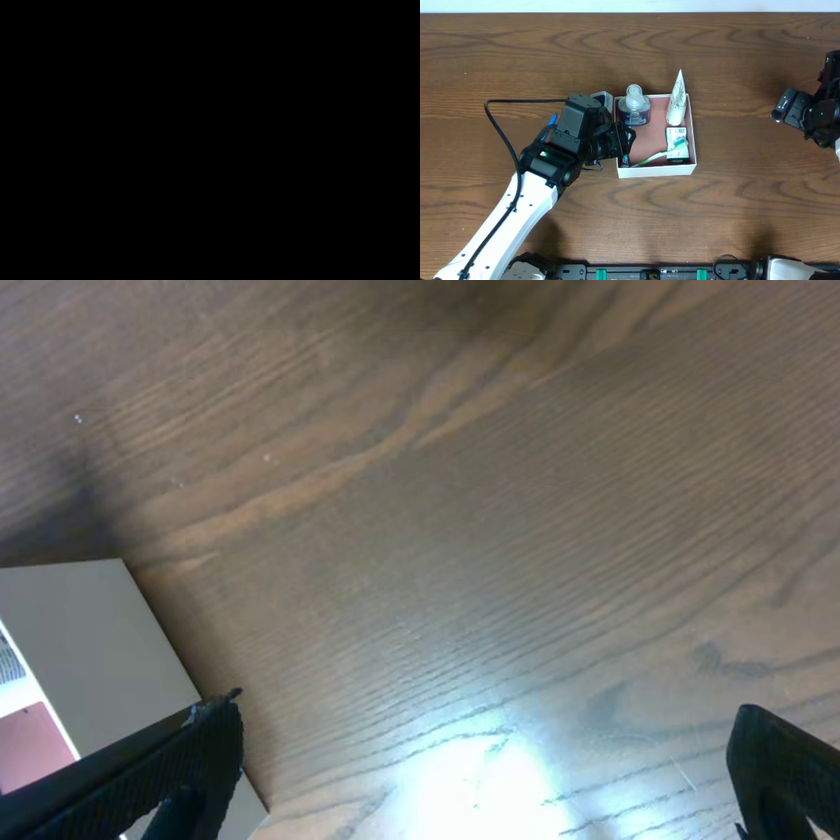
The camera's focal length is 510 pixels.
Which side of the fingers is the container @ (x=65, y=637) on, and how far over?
Best guess: 8 inches left.
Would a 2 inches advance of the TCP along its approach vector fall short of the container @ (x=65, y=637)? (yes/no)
Yes
